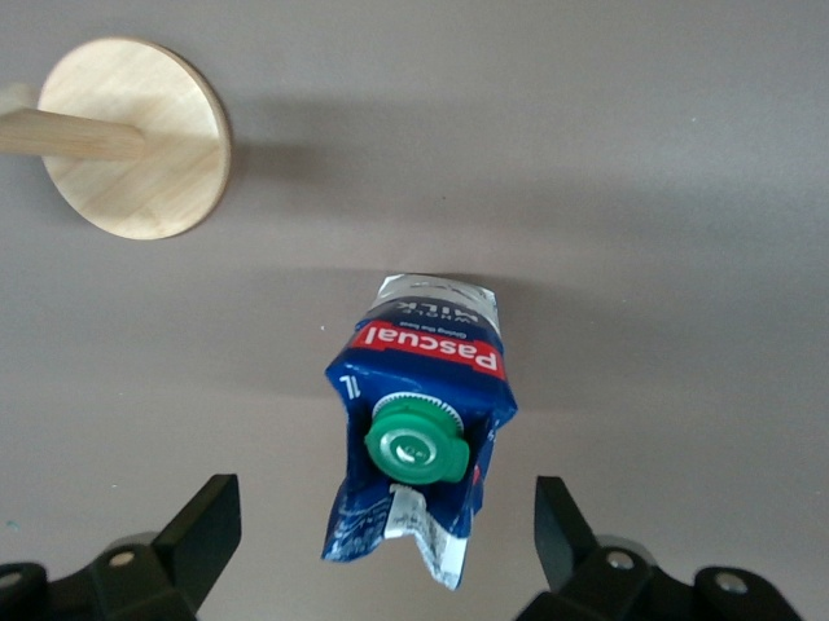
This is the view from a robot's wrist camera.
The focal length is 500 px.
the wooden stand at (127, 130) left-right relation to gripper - Left.
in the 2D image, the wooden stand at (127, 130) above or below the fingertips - Above.
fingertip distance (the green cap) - 23 mm.
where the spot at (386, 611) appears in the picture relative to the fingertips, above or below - Below.
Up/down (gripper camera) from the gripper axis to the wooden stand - Up.
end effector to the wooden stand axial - 156 mm.
